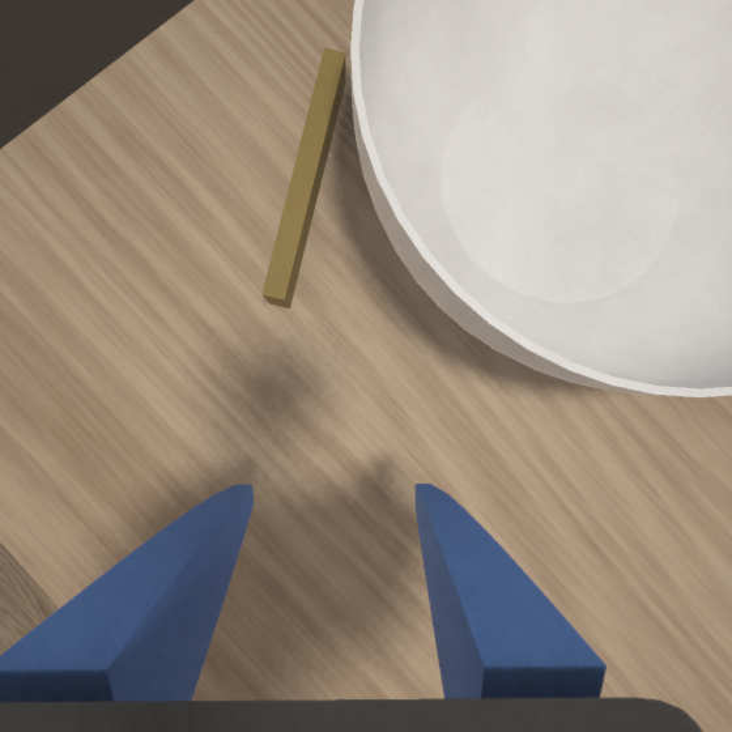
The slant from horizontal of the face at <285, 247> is 0°.
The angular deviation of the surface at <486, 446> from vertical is 90°.
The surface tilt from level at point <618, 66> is 33°.
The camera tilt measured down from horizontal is 85°.
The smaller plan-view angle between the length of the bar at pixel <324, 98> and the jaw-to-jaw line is 77°.
